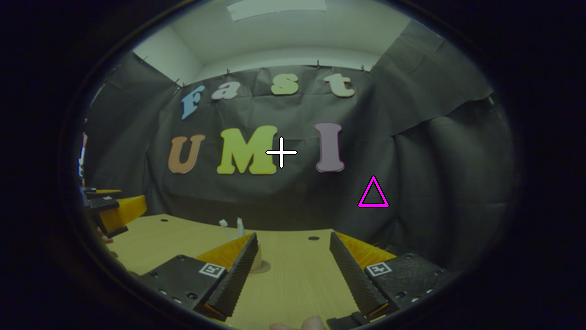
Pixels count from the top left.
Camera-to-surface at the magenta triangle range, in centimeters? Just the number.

70.1

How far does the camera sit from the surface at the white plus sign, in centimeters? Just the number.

80.4

